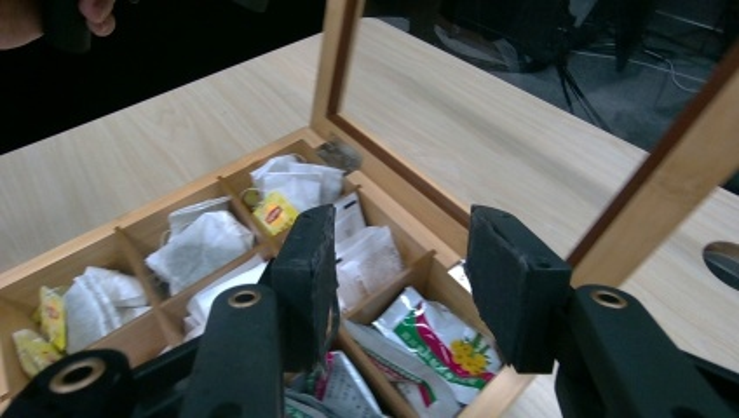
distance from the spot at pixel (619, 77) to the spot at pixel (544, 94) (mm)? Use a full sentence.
A straight line from the spot at pixel (619, 77) to the spot at pixel (544, 94) would be 379 mm long.
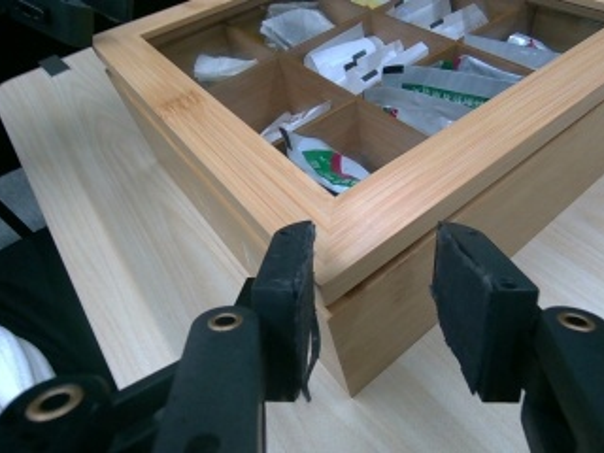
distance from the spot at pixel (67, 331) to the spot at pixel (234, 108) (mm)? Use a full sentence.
A straight line from the spot at pixel (67, 331) to the spot at pixel (234, 108) would be 194 mm long.
